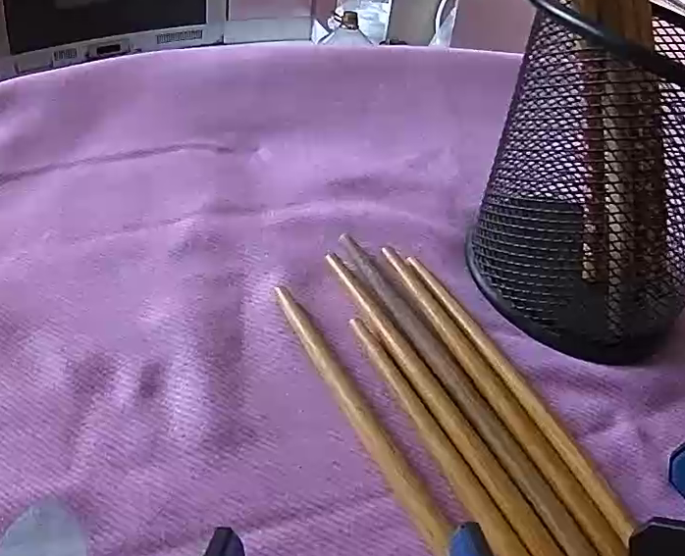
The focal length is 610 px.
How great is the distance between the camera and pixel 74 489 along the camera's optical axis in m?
0.125

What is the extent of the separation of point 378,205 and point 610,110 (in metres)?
0.101

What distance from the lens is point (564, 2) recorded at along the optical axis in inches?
6.47

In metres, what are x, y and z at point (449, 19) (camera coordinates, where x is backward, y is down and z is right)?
(-1.525, -0.716, 0.284)

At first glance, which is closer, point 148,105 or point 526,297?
point 526,297

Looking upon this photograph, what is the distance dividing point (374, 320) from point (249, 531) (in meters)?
0.074

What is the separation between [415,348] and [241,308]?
0.169ft

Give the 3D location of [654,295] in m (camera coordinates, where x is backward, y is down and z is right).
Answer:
(-0.163, 0.002, 0.092)

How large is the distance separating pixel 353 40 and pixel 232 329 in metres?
1.673

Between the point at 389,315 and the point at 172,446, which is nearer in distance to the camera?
the point at 172,446

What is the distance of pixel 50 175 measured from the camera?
21.6 cm

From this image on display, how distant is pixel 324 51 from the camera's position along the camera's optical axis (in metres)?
0.297

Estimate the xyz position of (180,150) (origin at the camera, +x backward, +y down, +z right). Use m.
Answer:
(-0.234, -0.053, -0.064)

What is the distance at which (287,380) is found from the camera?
0.157m

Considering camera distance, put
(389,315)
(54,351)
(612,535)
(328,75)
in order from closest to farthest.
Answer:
(612,535) → (54,351) → (389,315) → (328,75)

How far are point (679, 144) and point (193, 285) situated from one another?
5.54 inches

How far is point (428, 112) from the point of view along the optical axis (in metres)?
0.279

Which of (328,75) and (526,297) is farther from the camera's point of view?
(328,75)

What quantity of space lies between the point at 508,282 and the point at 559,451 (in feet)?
0.187

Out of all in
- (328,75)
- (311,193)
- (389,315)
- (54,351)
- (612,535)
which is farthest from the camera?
(328,75)

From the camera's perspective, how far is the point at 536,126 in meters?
0.157

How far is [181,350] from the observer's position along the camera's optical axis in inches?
6.31

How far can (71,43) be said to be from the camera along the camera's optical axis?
2016 mm
